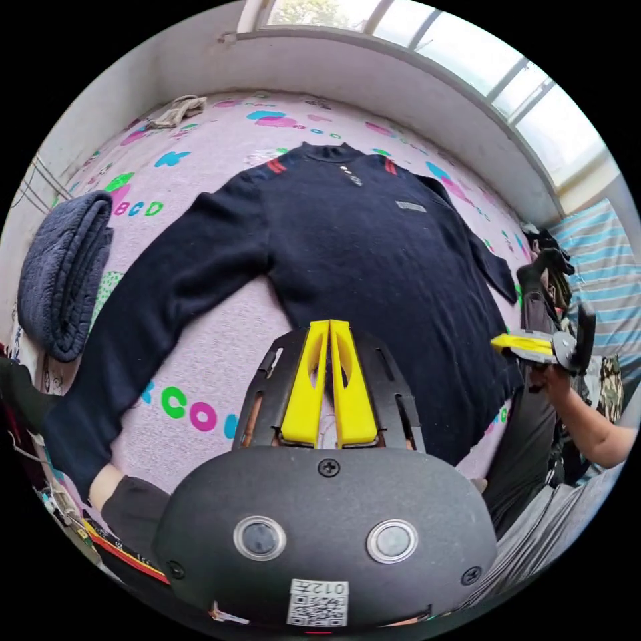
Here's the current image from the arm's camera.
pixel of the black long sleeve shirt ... (374, 254)
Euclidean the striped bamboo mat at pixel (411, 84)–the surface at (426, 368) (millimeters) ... No striped bamboo mat in this image.
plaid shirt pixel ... Can't see any plaid shirt.
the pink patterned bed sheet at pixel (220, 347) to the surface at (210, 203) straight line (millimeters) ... 244
